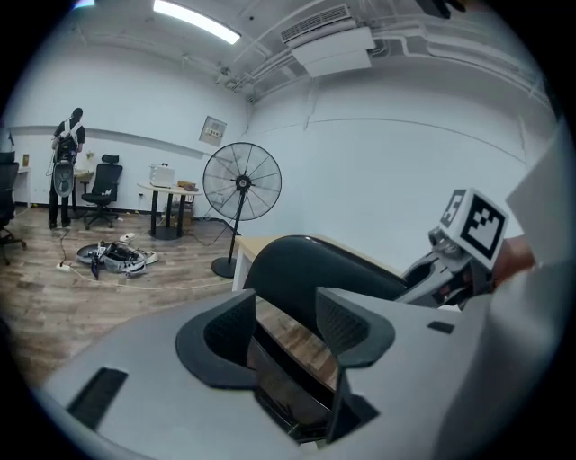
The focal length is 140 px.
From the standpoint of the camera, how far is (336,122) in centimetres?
142.5

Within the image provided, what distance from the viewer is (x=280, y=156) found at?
2.037 m

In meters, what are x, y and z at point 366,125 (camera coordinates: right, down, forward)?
(0.909, -1.146, 1.185)

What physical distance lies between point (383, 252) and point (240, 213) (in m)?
1.511

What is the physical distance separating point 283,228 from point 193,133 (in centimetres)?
269.7

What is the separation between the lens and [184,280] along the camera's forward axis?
114.5 cm

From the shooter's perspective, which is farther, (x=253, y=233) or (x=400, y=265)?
(x=253, y=233)

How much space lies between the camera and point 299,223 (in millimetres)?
1769

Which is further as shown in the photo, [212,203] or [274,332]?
[212,203]

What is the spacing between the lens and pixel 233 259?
1.809 metres

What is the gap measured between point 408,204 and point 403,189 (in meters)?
0.149

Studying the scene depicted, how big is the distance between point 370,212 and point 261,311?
1.425m

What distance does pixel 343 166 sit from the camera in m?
1.393

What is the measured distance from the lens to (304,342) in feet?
3.065

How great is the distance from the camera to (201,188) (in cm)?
275.7

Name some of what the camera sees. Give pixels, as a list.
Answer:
- backrest (314, 266)
- chair (284, 382)

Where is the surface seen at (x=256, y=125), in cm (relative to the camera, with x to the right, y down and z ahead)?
(-66.0, -224.8, 255.8)

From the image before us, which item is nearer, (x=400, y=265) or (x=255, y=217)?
(x=400, y=265)
